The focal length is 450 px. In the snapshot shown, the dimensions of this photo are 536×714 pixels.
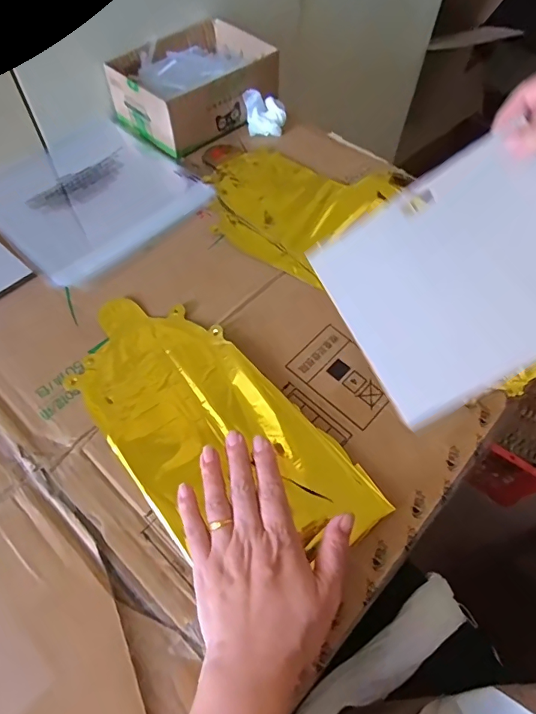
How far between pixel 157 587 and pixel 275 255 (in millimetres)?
326

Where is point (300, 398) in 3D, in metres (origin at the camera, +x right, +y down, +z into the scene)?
(0.028, 0.037, 0.398)

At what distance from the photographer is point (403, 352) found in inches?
16.20

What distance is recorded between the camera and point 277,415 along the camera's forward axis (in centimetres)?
38.1

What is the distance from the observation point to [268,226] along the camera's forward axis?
49.7cm

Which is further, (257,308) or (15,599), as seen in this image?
(257,308)

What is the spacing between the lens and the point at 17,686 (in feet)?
0.948

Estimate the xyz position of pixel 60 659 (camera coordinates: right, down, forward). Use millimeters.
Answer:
(-137, 199, 298)

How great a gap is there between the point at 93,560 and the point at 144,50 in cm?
59.5

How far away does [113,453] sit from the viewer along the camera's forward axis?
364 mm

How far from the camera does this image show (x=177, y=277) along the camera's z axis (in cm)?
46.4

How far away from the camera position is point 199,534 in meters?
0.322

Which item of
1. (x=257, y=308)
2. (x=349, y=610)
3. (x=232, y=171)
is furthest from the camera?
(x=232, y=171)

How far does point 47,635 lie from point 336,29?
60.73 inches

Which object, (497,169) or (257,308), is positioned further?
(257,308)

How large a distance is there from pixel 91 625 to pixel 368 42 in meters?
1.548

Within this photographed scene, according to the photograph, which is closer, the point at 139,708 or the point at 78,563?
the point at 139,708

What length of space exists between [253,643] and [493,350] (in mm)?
290

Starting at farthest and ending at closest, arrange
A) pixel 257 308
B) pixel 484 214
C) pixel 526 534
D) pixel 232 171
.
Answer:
pixel 526 534 → pixel 232 171 → pixel 257 308 → pixel 484 214

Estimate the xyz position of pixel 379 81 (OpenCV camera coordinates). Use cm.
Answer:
(34.1, -84.2, 137.8)

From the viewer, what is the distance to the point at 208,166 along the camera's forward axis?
0.558m

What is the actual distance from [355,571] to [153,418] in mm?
197

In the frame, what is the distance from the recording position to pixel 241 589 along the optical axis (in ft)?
0.957
